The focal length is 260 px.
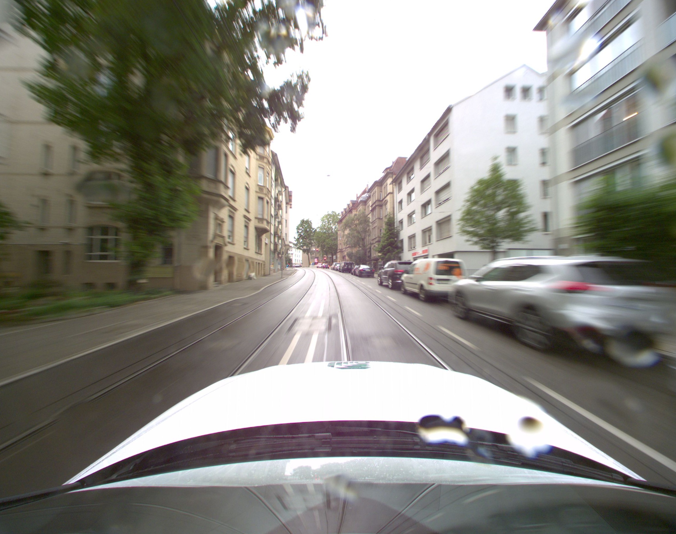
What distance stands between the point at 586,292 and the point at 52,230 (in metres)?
25.1

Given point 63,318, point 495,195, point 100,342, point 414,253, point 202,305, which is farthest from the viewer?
point 414,253

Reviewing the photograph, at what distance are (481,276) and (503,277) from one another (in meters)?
0.83

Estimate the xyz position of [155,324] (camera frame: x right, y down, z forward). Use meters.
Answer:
(-5.01, 1.56, 7.25)

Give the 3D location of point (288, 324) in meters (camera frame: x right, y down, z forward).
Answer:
(-1.31, 1.52, 6.92)

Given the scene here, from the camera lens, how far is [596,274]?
3963 millimetres

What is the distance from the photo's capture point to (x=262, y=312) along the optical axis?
9070 millimetres

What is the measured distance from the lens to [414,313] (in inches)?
319

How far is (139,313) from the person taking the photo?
29.6 ft

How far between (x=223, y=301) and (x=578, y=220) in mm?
13504

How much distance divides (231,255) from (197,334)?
1531 centimetres

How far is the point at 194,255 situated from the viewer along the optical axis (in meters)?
16.7

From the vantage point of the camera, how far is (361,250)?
56.1 m

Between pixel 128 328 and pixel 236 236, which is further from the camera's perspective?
pixel 236 236

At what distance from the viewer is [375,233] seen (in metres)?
48.1

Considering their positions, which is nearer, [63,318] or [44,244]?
[63,318]

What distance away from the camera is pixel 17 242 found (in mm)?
16369

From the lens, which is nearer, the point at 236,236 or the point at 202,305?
the point at 202,305

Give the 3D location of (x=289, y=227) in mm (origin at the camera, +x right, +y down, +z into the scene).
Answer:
(-12026, -9562, 63709)

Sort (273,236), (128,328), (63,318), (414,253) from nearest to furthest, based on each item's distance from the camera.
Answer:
(128,328), (63,318), (414,253), (273,236)

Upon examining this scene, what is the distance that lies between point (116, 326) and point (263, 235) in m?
23.6

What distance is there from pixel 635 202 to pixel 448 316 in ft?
18.5

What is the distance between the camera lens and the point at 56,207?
16522 millimetres
